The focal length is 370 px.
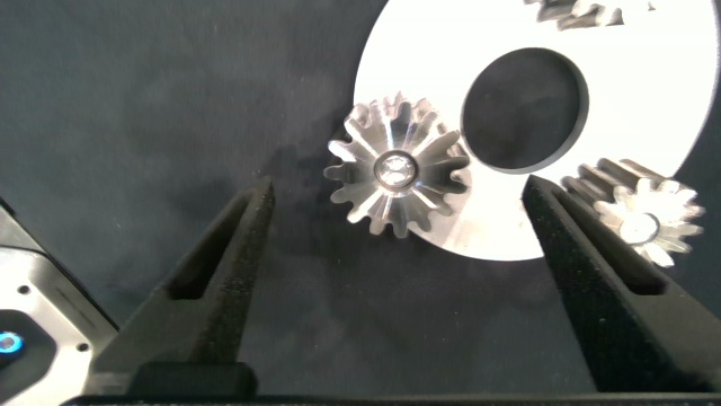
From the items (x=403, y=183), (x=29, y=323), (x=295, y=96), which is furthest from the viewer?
(x=29, y=323)

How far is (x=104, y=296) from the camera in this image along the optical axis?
8.39 inches

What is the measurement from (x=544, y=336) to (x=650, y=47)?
15.1 cm

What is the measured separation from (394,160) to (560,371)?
17.6cm

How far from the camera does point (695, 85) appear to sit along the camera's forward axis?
0.457 ft

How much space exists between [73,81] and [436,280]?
19.7 centimetres

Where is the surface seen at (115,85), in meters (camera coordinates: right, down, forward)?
(-0.113, -0.053, 0.164)

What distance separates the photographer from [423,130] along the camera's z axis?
5.12 inches

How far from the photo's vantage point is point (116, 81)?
16.3 centimetres

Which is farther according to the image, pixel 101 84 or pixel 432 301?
pixel 432 301

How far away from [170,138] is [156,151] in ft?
0.04

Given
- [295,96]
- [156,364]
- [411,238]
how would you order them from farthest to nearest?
[411,238] → [295,96] → [156,364]

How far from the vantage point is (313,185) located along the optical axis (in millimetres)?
177

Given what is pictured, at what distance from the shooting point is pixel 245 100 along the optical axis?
163 mm

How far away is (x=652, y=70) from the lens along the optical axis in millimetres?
138

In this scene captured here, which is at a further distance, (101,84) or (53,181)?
(53,181)

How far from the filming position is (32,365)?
0.903 ft

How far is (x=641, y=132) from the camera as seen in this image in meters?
0.15

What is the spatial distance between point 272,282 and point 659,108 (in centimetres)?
19.5

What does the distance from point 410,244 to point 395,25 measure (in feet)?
0.33

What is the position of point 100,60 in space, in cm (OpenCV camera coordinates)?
(-11.7, -6.3, 16.0)

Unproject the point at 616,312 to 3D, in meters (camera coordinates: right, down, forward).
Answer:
(0.054, 0.023, 0.077)
